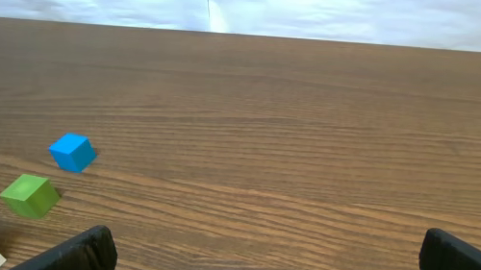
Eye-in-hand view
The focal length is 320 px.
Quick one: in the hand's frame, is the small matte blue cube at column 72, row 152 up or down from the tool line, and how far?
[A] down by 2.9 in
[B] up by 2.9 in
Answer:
[A] down by 2.9 in
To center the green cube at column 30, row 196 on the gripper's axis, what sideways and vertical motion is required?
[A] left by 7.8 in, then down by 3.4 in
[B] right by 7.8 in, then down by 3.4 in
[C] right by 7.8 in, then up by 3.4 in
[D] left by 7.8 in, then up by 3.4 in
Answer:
[A] left by 7.8 in, then down by 3.4 in
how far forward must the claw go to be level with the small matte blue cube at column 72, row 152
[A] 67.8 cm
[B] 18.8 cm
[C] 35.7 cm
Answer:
[B] 18.8 cm
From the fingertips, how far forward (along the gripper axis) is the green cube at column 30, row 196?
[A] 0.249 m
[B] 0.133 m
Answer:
[B] 0.133 m
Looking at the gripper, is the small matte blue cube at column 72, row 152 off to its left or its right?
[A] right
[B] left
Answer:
[B] left
